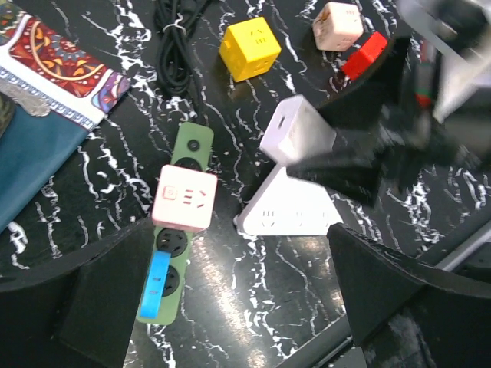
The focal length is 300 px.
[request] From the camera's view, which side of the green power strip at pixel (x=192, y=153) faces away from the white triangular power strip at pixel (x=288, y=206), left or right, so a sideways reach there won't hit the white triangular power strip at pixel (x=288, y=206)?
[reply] left
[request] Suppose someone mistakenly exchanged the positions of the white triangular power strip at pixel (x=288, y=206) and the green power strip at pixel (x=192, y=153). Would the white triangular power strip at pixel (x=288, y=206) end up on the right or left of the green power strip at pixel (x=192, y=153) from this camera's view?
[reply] left
